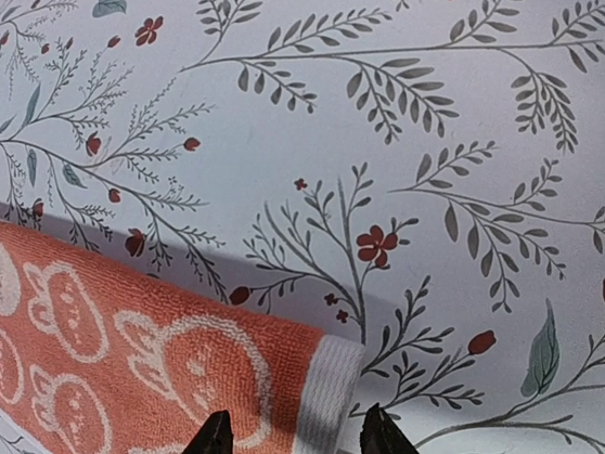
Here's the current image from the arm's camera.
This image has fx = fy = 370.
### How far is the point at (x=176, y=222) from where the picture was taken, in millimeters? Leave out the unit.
137

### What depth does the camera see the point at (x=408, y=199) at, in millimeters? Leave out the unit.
115

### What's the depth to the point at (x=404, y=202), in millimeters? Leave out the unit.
115

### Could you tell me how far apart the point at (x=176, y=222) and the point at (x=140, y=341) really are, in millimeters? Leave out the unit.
47

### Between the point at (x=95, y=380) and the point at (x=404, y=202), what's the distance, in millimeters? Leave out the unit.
150

